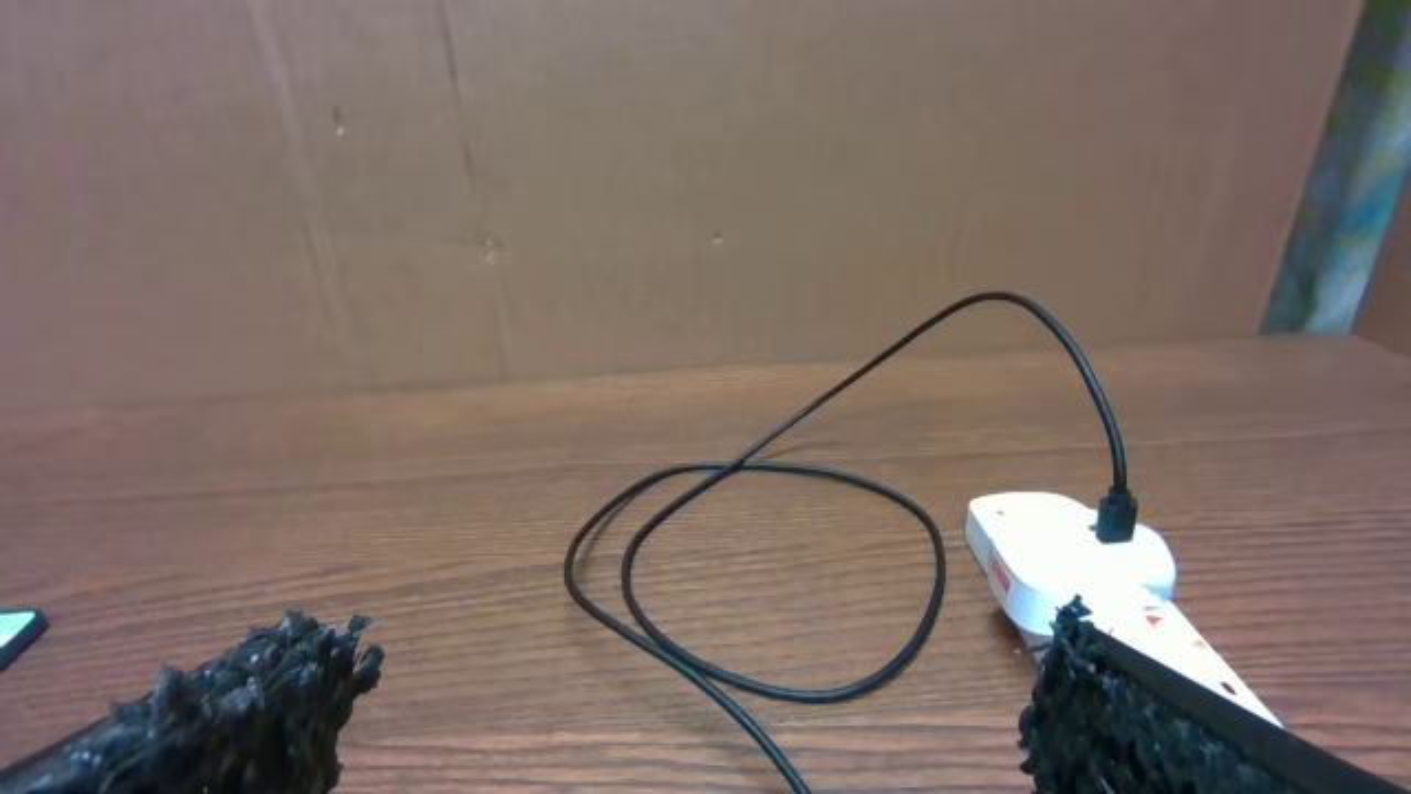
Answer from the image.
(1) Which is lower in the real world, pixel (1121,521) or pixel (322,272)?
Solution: pixel (1121,521)
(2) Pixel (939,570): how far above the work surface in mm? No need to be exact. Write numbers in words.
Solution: zero millimetres
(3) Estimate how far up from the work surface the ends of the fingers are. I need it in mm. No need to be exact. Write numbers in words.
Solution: one hundred eighty-four millimetres
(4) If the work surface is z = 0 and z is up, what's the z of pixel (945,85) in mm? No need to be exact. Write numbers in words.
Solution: two hundred nineteen millimetres
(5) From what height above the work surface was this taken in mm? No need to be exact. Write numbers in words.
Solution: two hundred fifty-six millimetres
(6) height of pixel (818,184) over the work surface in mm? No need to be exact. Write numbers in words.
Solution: one hundred fifty-one millimetres
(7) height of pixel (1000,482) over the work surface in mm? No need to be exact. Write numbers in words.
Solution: zero millimetres
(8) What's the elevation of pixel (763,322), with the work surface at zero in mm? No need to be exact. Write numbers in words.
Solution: thirty-seven millimetres
